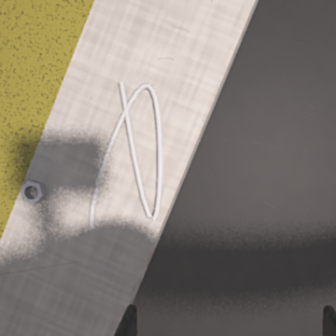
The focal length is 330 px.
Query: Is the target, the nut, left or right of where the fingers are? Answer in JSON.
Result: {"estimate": "left"}
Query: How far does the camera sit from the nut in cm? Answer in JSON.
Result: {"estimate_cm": 25.8}
